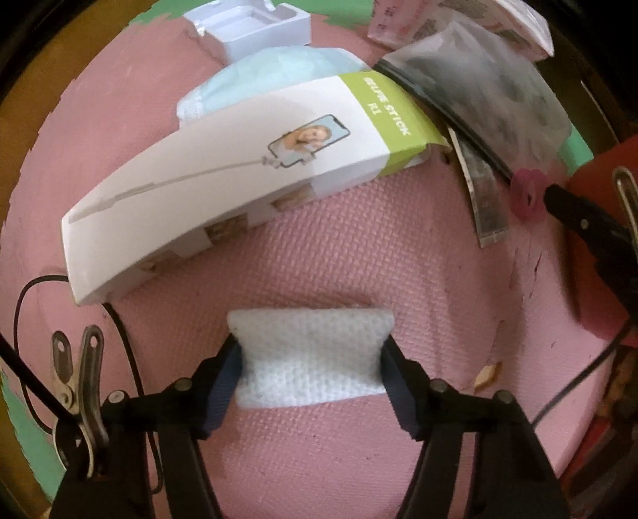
Of the pink foam floor mat located at (339, 240) and the folded white textured paper towel located at (311, 354), the more distant from the viewpoint is the pink foam floor mat.
Of the surface at (272, 137) and the surface at (307, 246), nearest the camera position is the surface at (272, 137).
Looking at the surface at (262, 381) and the surface at (418, 320), what sits nearer the lens is the surface at (262, 381).
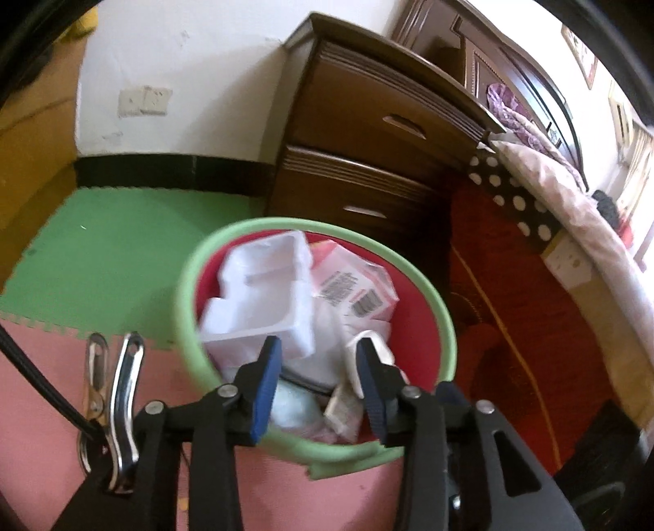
Of the dark wooden nightstand located at (368, 139) and the pink barcode packet located at (354, 286), the more distant from the viewpoint is the dark wooden nightstand.
Of the white plastic tray located at (262, 298) and the surface at (508, 157), nearest the camera position is the white plastic tray located at (262, 298).
Looking at the surface at (428, 257) and the surface at (323, 255), what sits nearer the lens is the surface at (323, 255).
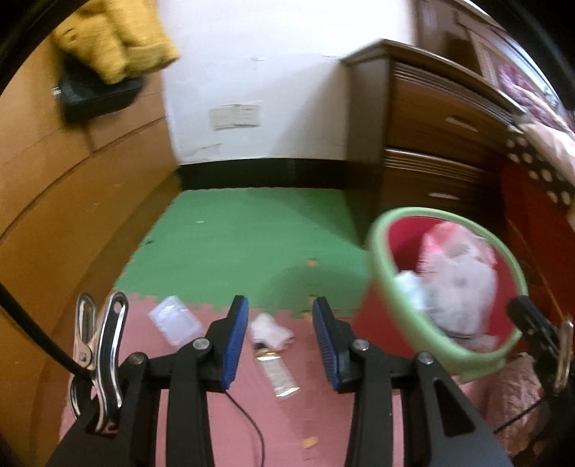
Of the surface at (393, 291) and the surface at (198, 272), the more distant from the viewpoint is the surface at (198, 272).
Of the surface at (170, 309) and the basin located at (445, 288), nearest the camera position is the basin located at (445, 288).
Looking at the surface at (285, 151) and the surface at (309, 369), what sits nearer the lens is the surface at (309, 369).
